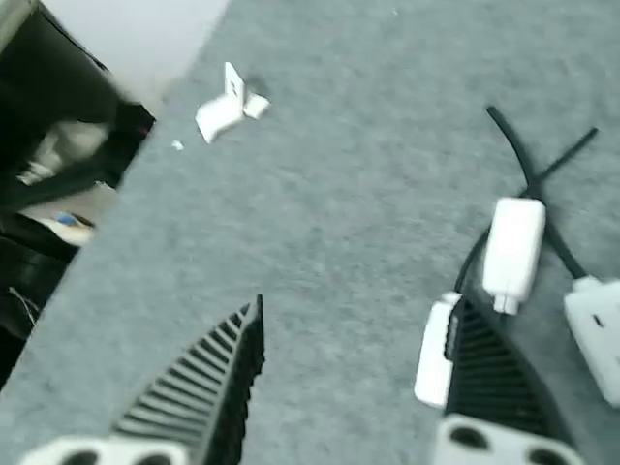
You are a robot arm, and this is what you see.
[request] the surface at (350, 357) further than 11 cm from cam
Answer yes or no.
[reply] Yes
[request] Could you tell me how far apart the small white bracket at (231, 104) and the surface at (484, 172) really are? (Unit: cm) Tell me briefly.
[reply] Looks like 22.5 cm.
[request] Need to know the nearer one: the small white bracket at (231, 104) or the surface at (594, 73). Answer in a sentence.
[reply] I'd say the surface at (594, 73).
